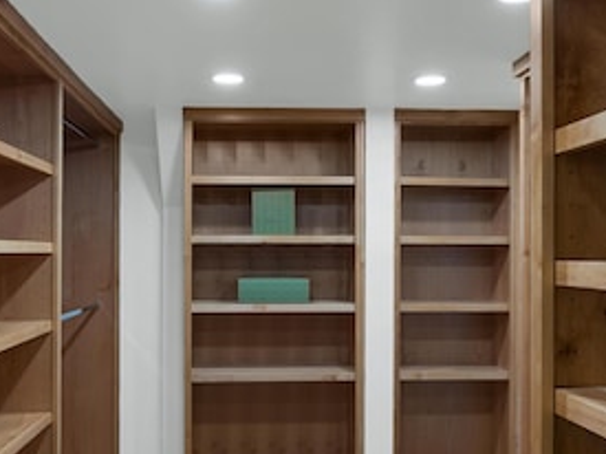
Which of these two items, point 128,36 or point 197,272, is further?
point 197,272

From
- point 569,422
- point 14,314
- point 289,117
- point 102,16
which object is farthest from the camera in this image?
point 289,117

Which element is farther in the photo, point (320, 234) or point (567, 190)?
point (320, 234)

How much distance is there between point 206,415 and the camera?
3.99 m

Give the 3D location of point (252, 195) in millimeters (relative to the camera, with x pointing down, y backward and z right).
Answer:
(-174, -3991, -282)

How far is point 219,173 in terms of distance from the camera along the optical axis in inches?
162

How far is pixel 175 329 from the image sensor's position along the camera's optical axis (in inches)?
156

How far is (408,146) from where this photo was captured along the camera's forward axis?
4.10 meters

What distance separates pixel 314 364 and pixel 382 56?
76.2 inches

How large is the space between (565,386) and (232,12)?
5.01ft

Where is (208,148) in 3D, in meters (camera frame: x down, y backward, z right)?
(-0.44, -4.09, -0.54)

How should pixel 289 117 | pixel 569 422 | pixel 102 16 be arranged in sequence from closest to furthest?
pixel 569 422 → pixel 102 16 → pixel 289 117

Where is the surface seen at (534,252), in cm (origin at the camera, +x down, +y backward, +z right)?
(4, -124, 40)

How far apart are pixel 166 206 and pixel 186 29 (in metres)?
1.71

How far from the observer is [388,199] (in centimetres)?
379

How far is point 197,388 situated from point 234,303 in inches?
22.0

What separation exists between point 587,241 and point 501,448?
304 centimetres

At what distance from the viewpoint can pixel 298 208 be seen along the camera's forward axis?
4.07 meters

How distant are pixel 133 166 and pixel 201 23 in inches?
77.3

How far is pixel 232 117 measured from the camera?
376 cm

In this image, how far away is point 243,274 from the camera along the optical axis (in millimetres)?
4055

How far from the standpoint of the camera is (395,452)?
3727 mm
